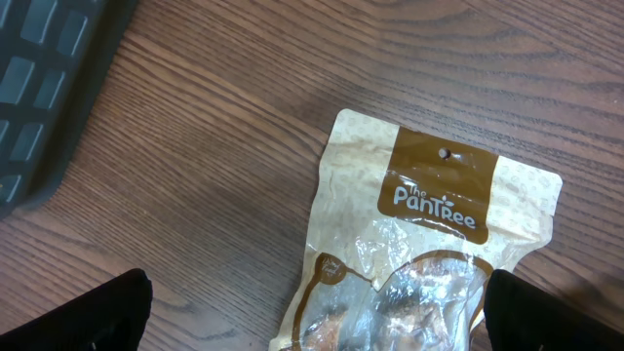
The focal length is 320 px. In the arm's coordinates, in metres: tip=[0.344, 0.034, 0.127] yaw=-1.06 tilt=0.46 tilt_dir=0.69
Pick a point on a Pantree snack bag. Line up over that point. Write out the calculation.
Pantree snack bag: at (434, 210)
Where the gripper would land: (327, 225)
Gap right in the image ≈ 0.068 m
Gap up in the image ≈ 0.013 m
Image right, in the arm's axes = (cos(yaw), sin(yaw)) = (cos(-1.06), sin(-1.06)) = (0.489, -0.872)
Image up, in the arm's axes = (-sin(yaw), cos(yaw)) = (0.872, 0.489)
Move = gap right · image right + gap up · image up = 0.068 · (0.489, -0.872) + 0.013 · (0.872, 0.489) = (0.045, -0.053) m
New position = tip + move = (0.344, 0.034) + (0.045, -0.053) = (0.389, -0.019) m
Distance to move = √(0.045² + (-0.053)²) = 0.070 m
Lined up already (within 0.02 m)? 0.070 ≥ 0.02, so no
